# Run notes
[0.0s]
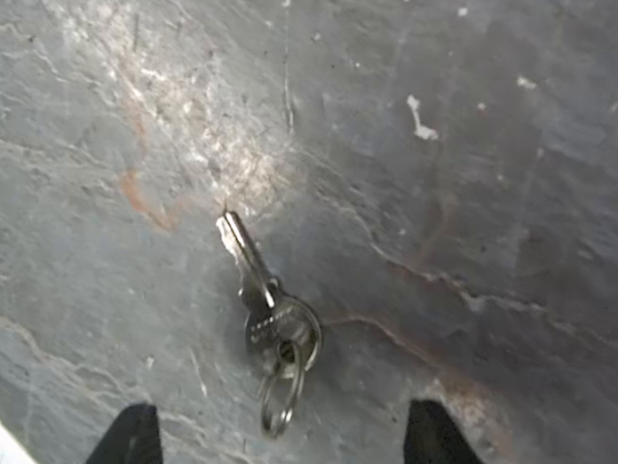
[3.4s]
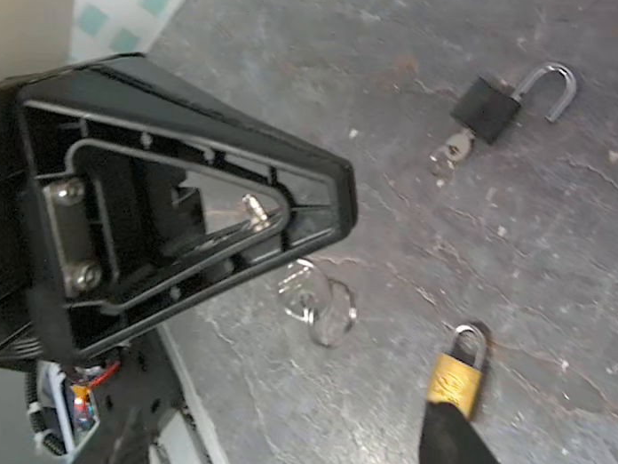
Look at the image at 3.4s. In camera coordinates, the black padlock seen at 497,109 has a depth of 34.6 centimetres.
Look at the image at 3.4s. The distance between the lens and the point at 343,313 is 38.6 centimetres.
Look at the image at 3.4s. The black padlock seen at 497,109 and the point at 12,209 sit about 27.8 centimetres from each other.
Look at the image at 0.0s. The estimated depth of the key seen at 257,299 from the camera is 12.4 centimetres.
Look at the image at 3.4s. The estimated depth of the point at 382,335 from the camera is 36.6 centimetres.
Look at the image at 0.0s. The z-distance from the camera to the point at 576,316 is 11.3 centimetres.
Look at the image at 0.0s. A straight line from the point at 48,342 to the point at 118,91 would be 5.7 centimetres long.
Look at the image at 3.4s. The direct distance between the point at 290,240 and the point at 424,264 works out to 23.3 centimetres.
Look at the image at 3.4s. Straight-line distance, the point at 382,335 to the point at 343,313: 3.1 centimetres.
